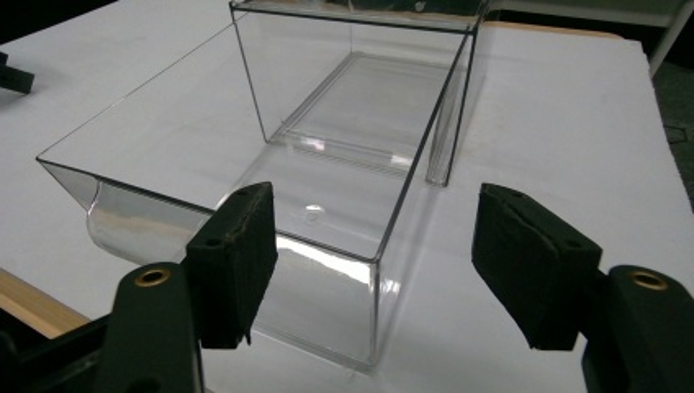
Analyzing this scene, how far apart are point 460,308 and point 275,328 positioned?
0.326ft

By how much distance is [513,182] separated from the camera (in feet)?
0.850

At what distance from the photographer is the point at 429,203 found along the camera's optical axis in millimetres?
248

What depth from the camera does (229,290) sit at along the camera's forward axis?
0.070 metres

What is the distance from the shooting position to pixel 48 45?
0.489 meters

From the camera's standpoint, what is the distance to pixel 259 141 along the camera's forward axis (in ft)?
1.007

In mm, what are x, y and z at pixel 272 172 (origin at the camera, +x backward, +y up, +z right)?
(-279, 18, -58)

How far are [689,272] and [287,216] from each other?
0.243m

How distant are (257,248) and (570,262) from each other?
0.213ft

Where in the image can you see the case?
(360, 90)

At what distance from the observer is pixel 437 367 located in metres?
0.173

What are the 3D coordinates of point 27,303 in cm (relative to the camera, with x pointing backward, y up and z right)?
(-20.6, -6.3, -18.6)

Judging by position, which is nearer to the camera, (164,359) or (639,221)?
(164,359)

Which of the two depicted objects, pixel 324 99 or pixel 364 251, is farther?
pixel 324 99

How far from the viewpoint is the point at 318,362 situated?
0.177 meters

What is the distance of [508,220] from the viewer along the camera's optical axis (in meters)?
0.082

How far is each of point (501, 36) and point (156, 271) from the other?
0.487 m

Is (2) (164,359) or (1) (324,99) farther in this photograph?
(1) (324,99)
